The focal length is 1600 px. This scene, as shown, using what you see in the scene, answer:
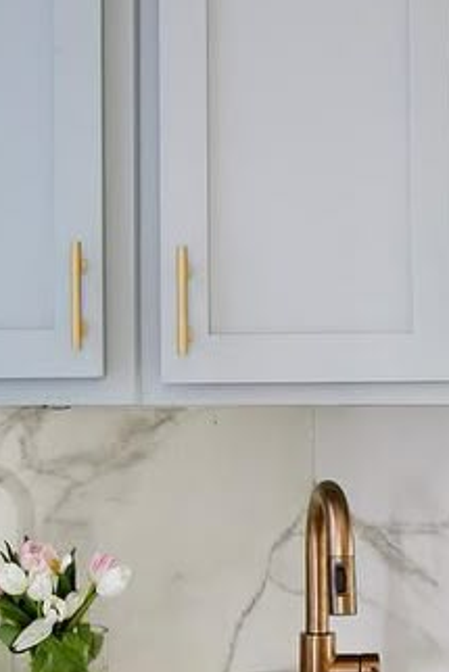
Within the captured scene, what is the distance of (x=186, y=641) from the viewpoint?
237 cm

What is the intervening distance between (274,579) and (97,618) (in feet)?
1.05

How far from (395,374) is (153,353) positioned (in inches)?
11.2

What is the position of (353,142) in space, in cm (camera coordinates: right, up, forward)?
(15, 23, 187)

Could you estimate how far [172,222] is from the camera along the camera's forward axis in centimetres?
186

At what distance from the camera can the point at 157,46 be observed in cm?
189

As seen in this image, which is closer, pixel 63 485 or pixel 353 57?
pixel 353 57

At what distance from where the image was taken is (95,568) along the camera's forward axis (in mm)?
2045

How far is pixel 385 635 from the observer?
2403mm

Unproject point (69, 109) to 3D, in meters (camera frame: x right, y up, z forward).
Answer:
(-0.18, 0.26, 1.87)

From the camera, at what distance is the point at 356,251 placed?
73.5 inches

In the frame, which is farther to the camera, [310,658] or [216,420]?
[216,420]

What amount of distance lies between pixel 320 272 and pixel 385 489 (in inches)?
25.3

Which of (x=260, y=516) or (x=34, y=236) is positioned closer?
(x=34, y=236)

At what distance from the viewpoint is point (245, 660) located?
2435mm

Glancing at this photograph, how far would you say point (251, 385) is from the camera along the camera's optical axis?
1.88 metres

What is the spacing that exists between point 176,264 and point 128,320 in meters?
0.09

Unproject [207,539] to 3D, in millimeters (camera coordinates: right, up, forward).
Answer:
(-25, -305, 2394)

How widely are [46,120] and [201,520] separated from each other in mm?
752

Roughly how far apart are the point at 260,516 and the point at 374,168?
76 centimetres

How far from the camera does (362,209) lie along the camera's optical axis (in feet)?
6.13
